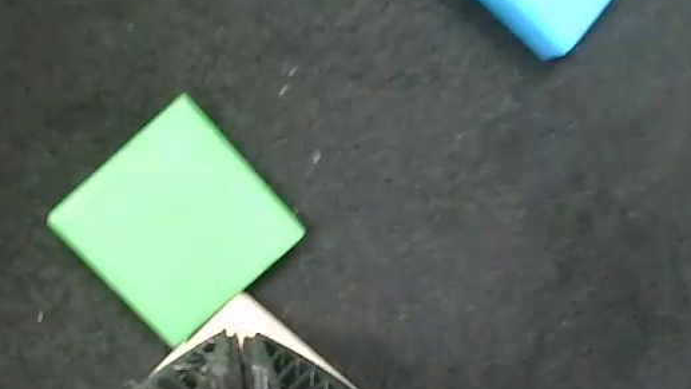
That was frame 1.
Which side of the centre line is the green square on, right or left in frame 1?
left

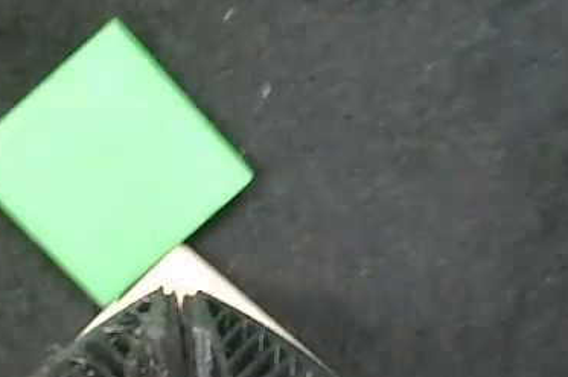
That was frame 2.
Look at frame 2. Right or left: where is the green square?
left

